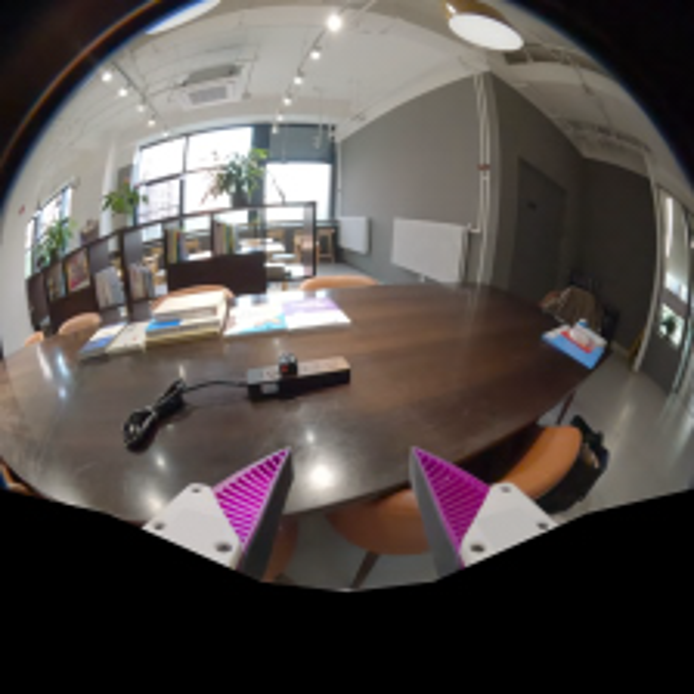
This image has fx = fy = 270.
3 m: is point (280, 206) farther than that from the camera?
Nope

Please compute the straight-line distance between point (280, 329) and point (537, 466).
0.75 m

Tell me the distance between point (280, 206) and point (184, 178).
5.24 m

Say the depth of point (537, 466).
0.35 m

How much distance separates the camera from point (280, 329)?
0.80 m

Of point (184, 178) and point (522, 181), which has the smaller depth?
Point (522, 181)

